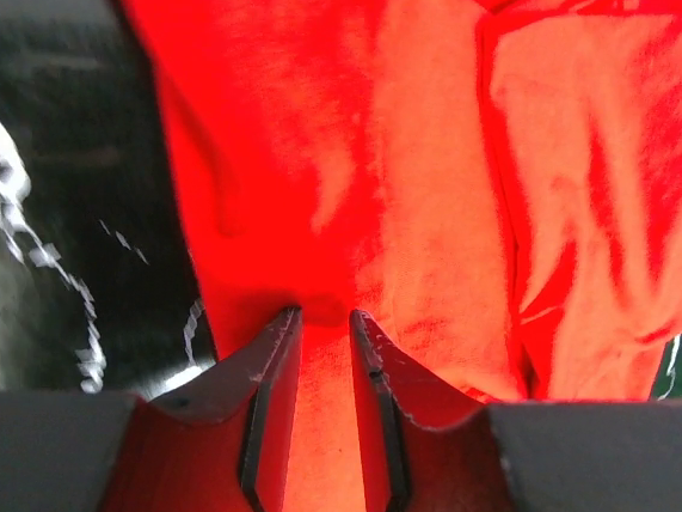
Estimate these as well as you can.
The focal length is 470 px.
Is the spot at (66, 166) nearer to the point the photo was taken from than the spot at (579, 272)?
Yes.

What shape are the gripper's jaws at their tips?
The jaws narrow towards their tips, giving them a tapered shape.

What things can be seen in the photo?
The photo shows a bright red piece of cloth, a dark surface with white marks, and the two jaws of a gripper.

Would you say the spot at (112, 86) lies more than 0.24 m from where the camera is?
No.

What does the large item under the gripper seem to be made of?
It seems to be made of soft woven or knitted fabric.

How far into the scene is the spot at (422, 145), counting from the camera in m? Roughly is fine. Just the number.
0.16

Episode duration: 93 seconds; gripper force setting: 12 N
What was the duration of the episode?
The episode lasted 93 seconds.

the depth at the spot at (578, 386) in m? Roughly is fine. Just the number.
0.23

